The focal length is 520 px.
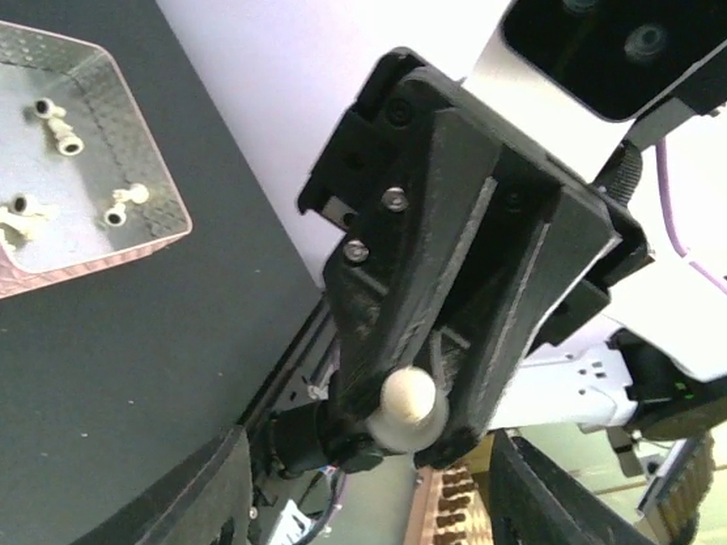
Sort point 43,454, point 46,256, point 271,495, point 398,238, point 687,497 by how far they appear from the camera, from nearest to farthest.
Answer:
point 398,238 < point 43,454 < point 46,256 < point 271,495 < point 687,497

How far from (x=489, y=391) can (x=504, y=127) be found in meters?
0.081

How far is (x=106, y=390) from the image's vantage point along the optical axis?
37.2 centimetres

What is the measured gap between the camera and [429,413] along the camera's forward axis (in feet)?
0.330

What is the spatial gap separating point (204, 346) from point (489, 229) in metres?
0.387

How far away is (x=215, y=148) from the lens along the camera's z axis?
2.057ft

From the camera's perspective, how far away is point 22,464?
0.993 feet

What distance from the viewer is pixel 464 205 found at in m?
0.124

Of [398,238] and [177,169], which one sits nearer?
[398,238]

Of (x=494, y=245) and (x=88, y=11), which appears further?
(x=88, y=11)

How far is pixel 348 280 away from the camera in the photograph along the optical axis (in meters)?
0.153

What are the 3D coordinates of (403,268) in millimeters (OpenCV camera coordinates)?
(9, -1, 116)

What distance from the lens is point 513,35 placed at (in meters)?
0.145

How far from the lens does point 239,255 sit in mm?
591

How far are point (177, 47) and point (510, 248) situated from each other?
24.61 inches

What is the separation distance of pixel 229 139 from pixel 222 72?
102mm

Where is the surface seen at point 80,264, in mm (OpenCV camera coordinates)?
(-193, -5, 349)

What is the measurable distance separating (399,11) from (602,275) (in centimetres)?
55.3

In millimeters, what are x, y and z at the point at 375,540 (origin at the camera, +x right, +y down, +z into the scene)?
(15, 331, 621)

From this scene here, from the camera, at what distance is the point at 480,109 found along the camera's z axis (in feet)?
0.494

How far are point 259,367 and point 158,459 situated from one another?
16.8 centimetres

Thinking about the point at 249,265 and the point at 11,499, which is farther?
the point at 249,265

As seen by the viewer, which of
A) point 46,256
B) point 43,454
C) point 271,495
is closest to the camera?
point 43,454
